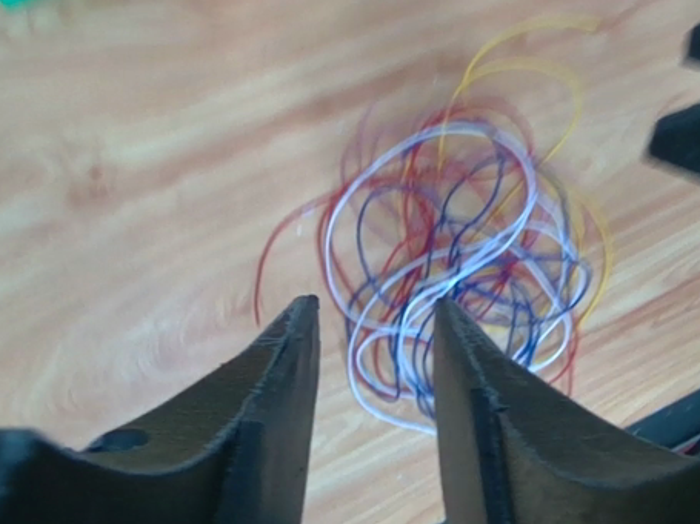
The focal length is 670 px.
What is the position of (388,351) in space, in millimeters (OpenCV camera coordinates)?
(24, 55, 412)

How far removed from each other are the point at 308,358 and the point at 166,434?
0.145 feet

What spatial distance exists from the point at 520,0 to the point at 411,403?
26.8 cm

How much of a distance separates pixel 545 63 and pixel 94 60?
11.00 inches

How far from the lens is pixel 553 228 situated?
42.4cm

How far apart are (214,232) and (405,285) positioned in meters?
0.120

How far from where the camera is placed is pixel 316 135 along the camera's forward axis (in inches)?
15.97

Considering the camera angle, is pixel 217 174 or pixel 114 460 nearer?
pixel 114 460

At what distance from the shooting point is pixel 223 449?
0.069 meters

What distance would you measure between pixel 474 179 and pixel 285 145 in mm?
121

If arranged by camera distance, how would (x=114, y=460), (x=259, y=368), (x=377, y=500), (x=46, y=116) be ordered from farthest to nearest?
(x=377, y=500)
(x=46, y=116)
(x=259, y=368)
(x=114, y=460)

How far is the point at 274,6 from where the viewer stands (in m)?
0.401

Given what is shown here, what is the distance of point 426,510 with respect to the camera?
418mm

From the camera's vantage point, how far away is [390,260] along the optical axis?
1.351 feet

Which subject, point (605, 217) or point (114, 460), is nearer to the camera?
point (114, 460)

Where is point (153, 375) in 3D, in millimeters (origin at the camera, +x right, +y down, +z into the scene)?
(-115, 66, 398)

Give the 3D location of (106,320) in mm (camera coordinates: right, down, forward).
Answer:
(-141, 34, 394)

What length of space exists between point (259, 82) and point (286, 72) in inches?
0.70

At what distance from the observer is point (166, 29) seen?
394mm

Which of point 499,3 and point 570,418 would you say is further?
point 499,3

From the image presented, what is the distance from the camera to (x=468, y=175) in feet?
1.366

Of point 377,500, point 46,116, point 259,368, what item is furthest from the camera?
point 377,500

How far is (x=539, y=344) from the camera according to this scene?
0.424 m
